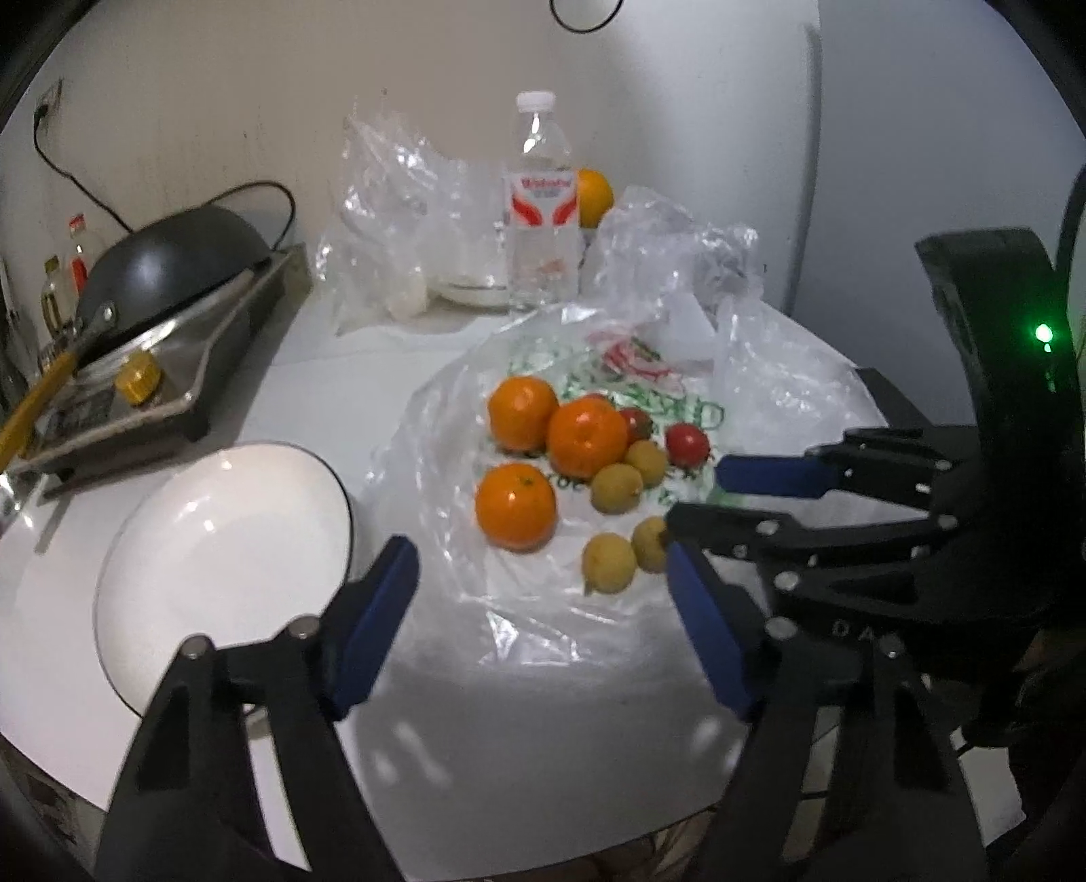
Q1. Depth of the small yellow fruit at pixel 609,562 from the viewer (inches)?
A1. 6.8

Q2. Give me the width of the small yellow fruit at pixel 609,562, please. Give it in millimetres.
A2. 25

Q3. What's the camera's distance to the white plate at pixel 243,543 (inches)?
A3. 7.3

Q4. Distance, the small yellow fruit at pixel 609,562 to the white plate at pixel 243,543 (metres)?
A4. 0.198

